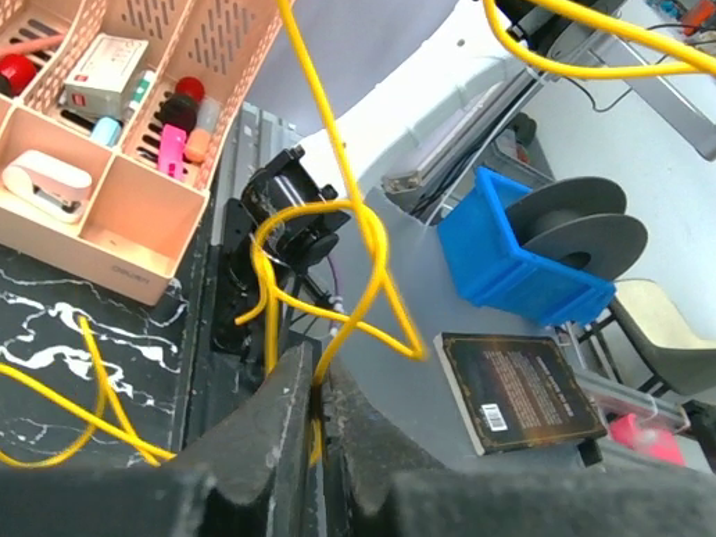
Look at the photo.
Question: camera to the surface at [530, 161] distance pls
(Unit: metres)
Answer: 3.313 metres

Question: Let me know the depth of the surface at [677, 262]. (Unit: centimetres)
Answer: 252.3 centimetres

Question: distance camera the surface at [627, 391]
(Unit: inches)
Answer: 34.9 inches

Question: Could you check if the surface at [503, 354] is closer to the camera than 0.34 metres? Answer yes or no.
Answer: No

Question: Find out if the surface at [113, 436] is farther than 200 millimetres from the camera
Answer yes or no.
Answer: Yes

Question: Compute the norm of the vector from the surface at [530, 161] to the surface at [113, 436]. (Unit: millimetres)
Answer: 3167 millimetres

